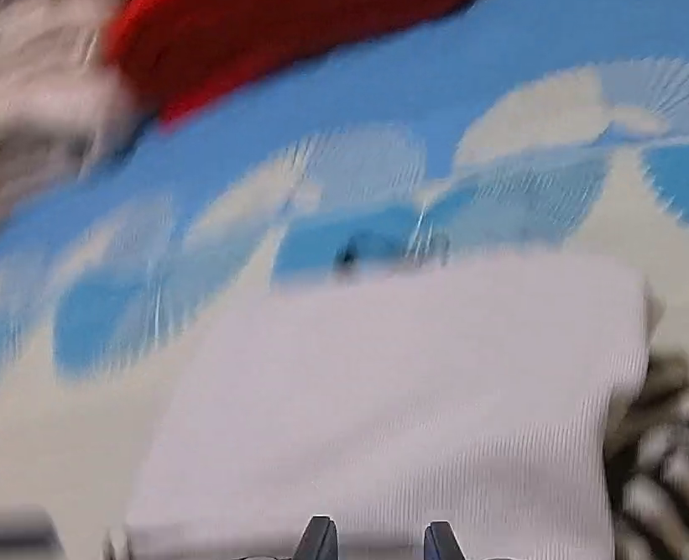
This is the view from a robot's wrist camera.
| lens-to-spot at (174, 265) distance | 0.593 m |
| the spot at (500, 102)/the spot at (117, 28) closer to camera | the spot at (500, 102) |
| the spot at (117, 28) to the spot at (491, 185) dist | 0.738 m |
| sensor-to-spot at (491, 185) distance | 0.430 m |
